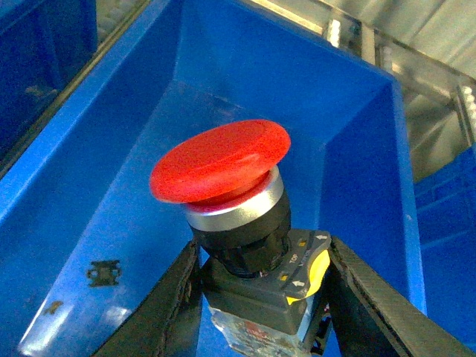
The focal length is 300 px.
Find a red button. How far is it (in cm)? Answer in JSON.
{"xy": [224, 160], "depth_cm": 6.8}
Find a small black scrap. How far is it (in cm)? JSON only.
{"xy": [103, 271], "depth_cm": 33.8}
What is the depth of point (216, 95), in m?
0.553
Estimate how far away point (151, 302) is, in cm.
7.0
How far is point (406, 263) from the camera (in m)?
0.295
